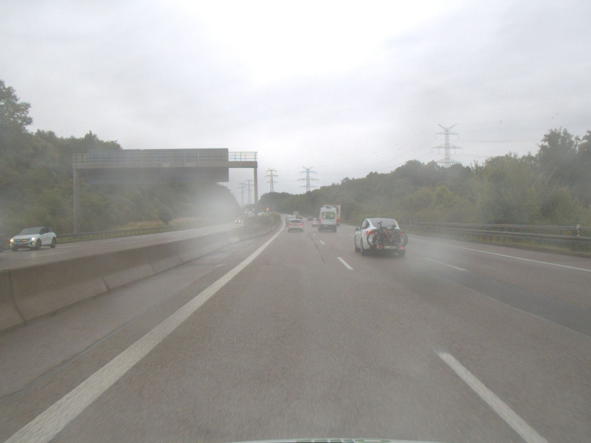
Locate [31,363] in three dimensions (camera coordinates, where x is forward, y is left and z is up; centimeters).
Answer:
(661, 288, -148)

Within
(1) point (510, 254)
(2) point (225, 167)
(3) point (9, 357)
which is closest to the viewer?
(3) point (9, 357)

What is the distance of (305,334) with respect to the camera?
26.5 feet

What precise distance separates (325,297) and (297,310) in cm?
172

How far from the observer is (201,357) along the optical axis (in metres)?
6.78

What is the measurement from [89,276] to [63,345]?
16.1 feet

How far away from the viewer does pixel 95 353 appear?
22.6ft

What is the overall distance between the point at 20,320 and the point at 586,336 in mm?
7865

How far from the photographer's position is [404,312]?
983cm

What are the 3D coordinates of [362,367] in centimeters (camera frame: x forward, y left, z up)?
(627, -71, -147)

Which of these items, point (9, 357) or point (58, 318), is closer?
point (9, 357)

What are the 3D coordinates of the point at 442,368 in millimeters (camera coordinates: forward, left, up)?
(6221, -1538, -1470)

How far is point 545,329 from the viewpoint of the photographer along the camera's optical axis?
843 centimetres

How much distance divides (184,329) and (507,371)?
14.5 ft

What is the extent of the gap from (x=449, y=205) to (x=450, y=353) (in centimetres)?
7374

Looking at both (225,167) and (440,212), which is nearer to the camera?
(225,167)

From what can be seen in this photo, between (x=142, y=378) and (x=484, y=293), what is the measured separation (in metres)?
8.60

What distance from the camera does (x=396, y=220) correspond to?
76.6 ft

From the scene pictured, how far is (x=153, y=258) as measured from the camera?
17121 mm

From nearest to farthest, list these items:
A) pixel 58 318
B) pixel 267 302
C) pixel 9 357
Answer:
pixel 9 357
pixel 58 318
pixel 267 302

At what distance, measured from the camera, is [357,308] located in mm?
10468

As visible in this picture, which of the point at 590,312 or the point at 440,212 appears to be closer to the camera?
the point at 590,312

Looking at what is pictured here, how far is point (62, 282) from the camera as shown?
1061 centimetres
